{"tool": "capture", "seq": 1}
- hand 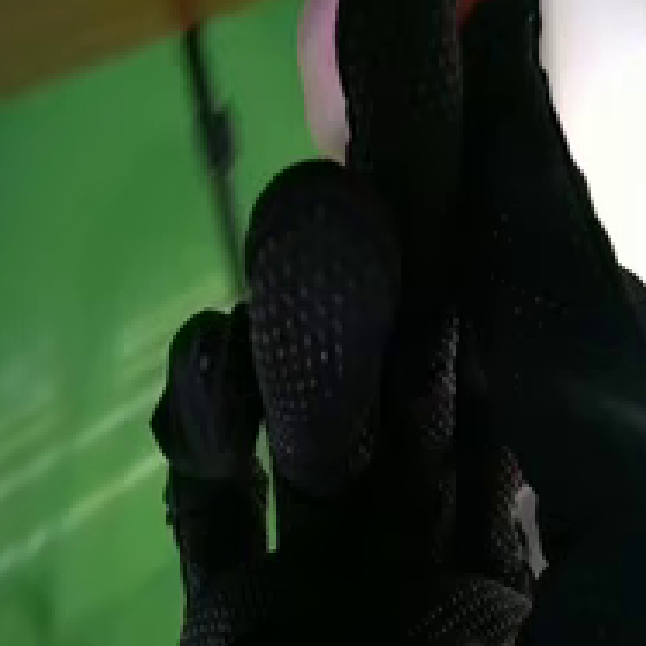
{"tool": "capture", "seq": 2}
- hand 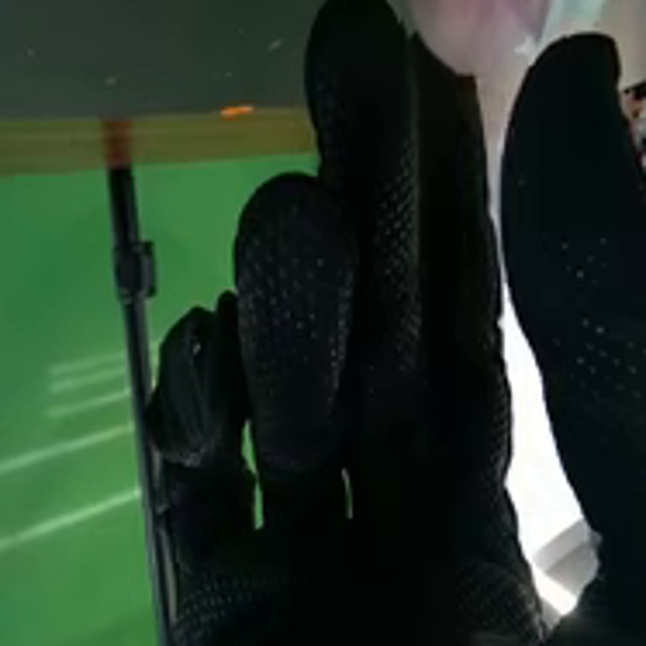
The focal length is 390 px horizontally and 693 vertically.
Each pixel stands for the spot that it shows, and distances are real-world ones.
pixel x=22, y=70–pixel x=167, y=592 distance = 30 centimetres.
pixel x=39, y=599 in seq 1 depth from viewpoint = 113 centimetres.
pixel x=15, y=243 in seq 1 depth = 105 centimetres.
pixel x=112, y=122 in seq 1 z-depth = 110 centimetres.
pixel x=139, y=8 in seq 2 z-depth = 17 centimetres.
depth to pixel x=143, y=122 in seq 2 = 27 centimetres.
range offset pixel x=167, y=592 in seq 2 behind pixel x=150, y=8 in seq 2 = 23 centimetres.
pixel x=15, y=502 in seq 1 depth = 110 centimetres.
